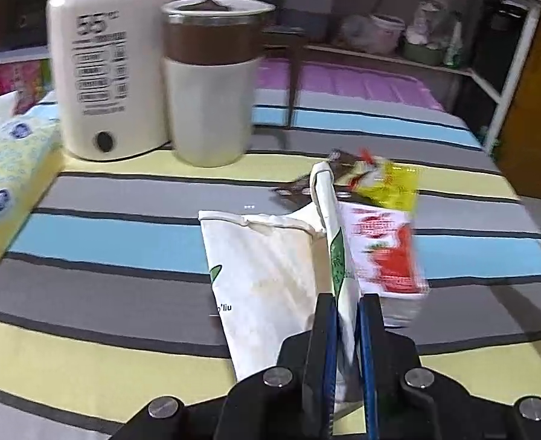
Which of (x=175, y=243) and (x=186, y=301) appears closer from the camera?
(x=186, y=301)

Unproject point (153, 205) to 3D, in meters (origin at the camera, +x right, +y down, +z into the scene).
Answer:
(-0.094, -0.010, 0.284)

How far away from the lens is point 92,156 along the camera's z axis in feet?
1.063

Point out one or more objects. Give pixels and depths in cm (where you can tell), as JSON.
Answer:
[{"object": "striped table", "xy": [54, 329], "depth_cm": 19.4}, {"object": "flattened cream carton", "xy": [265, 268]}, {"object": "white kettle", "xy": [105, 69], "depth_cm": 27.5}, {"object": "brown-banded cup", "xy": [214, 87], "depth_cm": 27.4}, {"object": "red strawberry milk carton", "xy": [386, 256], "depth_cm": 20.6}, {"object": "yellow wrapper", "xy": [393, 185], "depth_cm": 28.5}]

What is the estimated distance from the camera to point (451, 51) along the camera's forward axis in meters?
1.048

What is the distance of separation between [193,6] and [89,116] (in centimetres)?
13.2

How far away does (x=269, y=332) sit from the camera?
0.413 ft

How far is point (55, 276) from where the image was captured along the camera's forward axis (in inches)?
8.80

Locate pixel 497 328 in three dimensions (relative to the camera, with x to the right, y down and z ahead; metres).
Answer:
(0.144, 0.074, 0.202)

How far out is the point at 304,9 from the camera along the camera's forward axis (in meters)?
1.046

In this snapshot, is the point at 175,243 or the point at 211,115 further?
the point at 211,115

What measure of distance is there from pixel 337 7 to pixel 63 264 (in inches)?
49.05

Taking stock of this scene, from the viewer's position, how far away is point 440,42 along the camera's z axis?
3.406 feet

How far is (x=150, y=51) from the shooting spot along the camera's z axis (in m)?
0.282

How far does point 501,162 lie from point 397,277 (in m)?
1.212

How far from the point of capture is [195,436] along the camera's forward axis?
6.4 cm

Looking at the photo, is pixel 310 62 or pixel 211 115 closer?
pixel 211 115

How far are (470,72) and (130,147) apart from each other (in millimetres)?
1181
